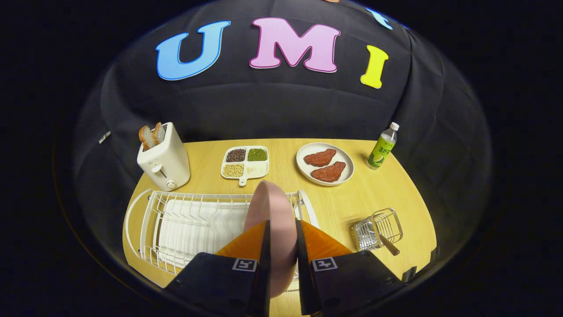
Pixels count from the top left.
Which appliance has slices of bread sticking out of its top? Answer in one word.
Toaster
Next: the spot at [268, 160] or the spot at [229, 203], which is closer to the camera?
spot at [229, 203]
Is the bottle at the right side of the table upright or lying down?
Upright
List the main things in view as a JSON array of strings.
["toaster", "bread", "divided dish", "plate", "meat-like pieces", "green bottle", "white wire rack", "metal wire basket", "table", "colourful letters", "black cloth backdrop", "gripper"]
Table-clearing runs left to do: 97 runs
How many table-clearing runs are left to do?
97 runs
Okay, the white toaster seen at [165, 160] versus the green bottle seen at [382, 147]: which one's closer to the camera?
white toaster
